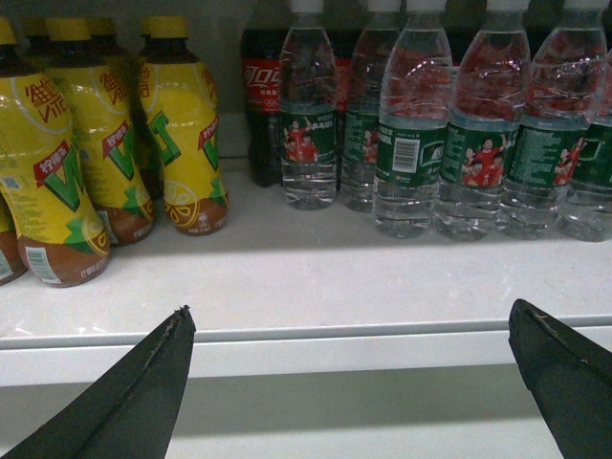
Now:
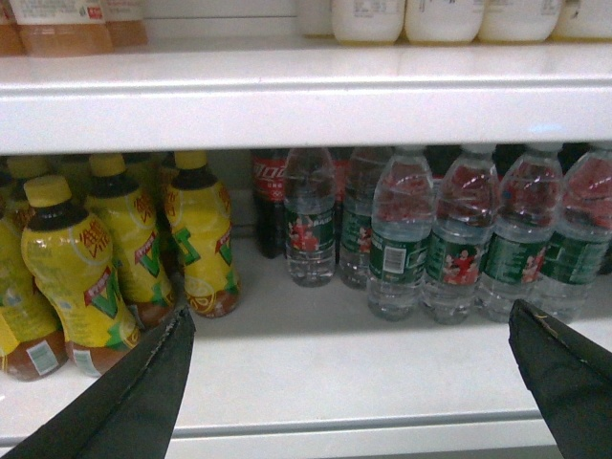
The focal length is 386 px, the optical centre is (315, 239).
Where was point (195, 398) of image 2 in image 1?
[172, 306]
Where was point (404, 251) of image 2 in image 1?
[417, 142]
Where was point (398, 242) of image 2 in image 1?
[410, 131]
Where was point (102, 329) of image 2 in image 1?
[60, 222]
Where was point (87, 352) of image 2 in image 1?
[42, 249]
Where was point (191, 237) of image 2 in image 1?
[169, 125]
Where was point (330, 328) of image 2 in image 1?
[331, 244]
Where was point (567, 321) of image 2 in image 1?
[603, 237]
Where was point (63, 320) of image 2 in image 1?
[11, 206]
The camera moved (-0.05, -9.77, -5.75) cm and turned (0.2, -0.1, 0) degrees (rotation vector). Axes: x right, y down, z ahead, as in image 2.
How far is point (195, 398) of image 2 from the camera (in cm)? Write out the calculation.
Match in image 1: (172, 306)
Lens distortion: small
With the camera's turn undone = (172, 306) rotated by (-0.2, 0.1, 0) degrees = (173, 307)
Shift in y = 307 − 398 = -91 px
Pixels from centre = 307 − 239 = 68 px
Depth = (focal length × move down − pixels from centre × move ahead) ÷ shift = (386 × (-9.77) − 68 × (-5.75)) ÷ (-91) = (-3771.22 − (-391)) ÷ (-91) = -3380.22 ÷ (-91) = 37.1 cm
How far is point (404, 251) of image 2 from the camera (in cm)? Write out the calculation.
Match in image 1: (417, 142)
Lens distortion: small
With the camera's turn undone = (417, 142) rotated by (-0.2, 0.1, 0) degrees = (418, 143)
Shift in y = 143 − 251 = -108 px
Pixels from centre = 143 − 239 = -96 px
Depth = (focal length × move down − pixels from centre × move ahead) ÷ shift = (386 × (-9.77) − (-96) × (-5.75)) ÷ (-108) = (-3771.22 − 552) ÷ (-108) = -4323.22 ÷ (-108) = 40.0 cm
